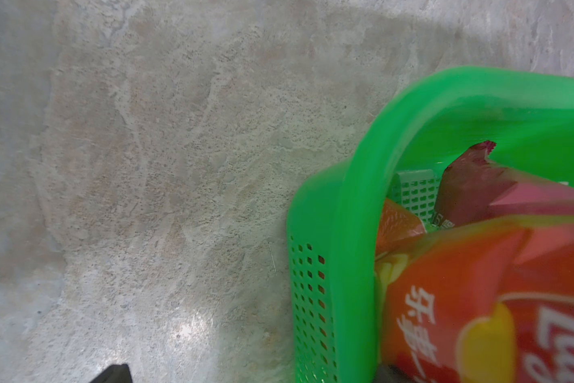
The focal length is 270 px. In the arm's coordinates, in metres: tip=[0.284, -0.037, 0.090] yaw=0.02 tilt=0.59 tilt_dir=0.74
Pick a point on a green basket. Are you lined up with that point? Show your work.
Green basket: at (570, 130)
Where the gripper would land: (195, 296)
Error right in the image ≈ 0.211 m
Error up in the image ≈ 0.095 m
Image right, in the arm's axes = (cos(yaw), sin(yaw)) = (cos(0.02), sin(0.02)) = (1.000, 0.020)
Image up, in the arm's axes = (-sin(yaw), cos(yaw)) = (-0.020, 1.000)
Move = error right × image right + error up × image up = 0.211 × (1.000, 0.020) + 0.095 × (-0.020, 1.000) = (0.209, 0.099) m
New position = tip + move = (0.284, -0.037) + (0.209, 0.099) = (0.493, 0.062) m
Length of the move = √(0.209² + 0.099²) = 0.231 m
Lined up (within 0.02 m)? 0.231 ≥ 0.02, so no
